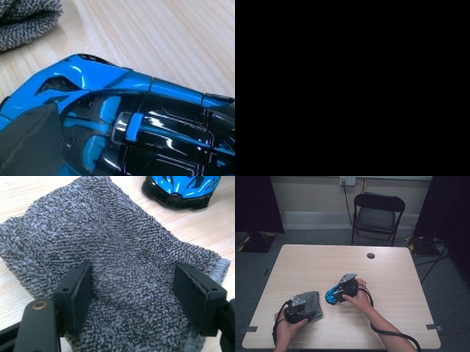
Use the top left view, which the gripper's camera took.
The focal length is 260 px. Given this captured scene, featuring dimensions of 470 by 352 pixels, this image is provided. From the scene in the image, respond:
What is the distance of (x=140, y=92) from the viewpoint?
0.378 feet

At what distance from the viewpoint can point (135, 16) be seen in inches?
7.01

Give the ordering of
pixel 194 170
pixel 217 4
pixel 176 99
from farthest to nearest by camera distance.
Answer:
1. pixel 217 4
2. pixel 176 99
3. pixel 194 170

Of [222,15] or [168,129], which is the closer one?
[168,129]

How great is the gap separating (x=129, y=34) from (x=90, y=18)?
0.028 meters

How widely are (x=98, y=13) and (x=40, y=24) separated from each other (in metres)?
0.038

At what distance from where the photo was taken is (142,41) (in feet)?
0.543

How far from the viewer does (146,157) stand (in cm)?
9.4

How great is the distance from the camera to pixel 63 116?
111 mm

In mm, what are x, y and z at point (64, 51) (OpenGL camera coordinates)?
(-31, 22, -162)

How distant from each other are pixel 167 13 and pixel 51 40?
0.078m

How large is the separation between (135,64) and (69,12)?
6.0cm

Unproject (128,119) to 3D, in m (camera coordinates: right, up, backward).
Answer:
(0.004, -0.012, -0.102)

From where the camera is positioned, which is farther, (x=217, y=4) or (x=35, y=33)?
(x=217, y=4)

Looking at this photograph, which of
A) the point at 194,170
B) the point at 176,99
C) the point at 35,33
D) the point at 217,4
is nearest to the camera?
the point at 194,170

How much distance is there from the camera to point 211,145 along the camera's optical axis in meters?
0.093

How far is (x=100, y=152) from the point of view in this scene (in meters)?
0.099

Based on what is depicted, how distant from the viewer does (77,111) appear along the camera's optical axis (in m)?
0.112

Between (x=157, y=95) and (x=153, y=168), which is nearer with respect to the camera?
(x=153, y=168)

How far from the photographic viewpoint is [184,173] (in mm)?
90

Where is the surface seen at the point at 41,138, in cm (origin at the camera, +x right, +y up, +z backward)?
(-2.1, -1.4, -7.6)

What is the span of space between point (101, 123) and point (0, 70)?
0.079m

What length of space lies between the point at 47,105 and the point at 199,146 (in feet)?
0.180
